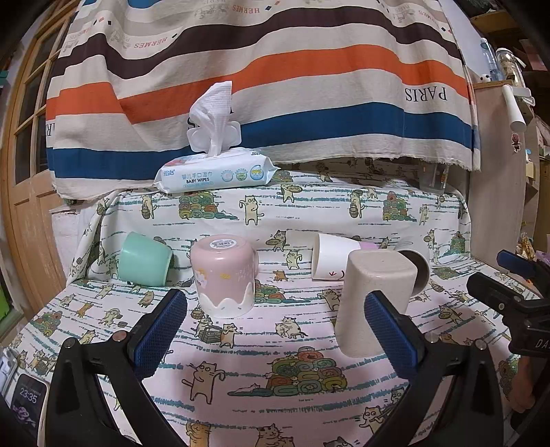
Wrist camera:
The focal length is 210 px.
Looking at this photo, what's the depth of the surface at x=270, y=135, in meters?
0.416 meters
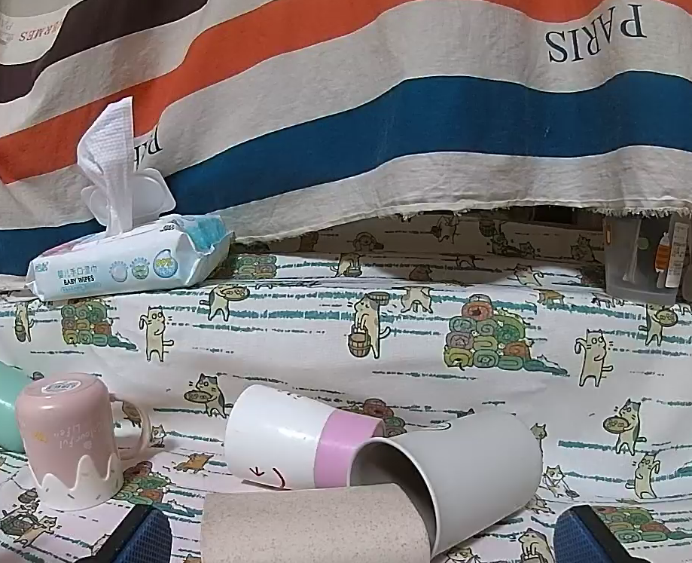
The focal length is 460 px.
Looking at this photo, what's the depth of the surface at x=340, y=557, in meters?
0.175 meters
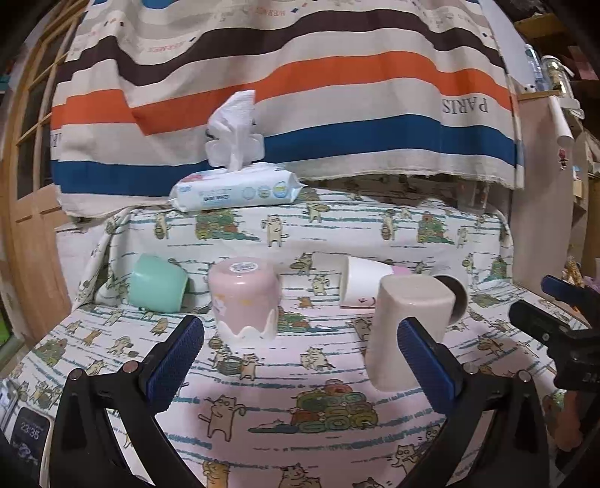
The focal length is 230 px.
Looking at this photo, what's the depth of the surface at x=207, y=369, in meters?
0.215 meters
